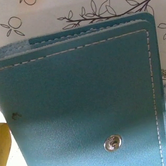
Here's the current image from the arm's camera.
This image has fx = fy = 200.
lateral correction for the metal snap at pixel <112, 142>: right
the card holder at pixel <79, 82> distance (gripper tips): 28 millimeters
